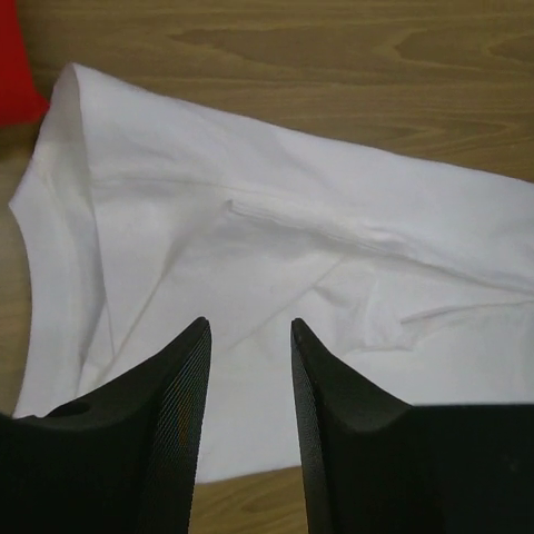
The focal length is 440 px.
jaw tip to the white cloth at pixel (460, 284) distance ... 317 mm
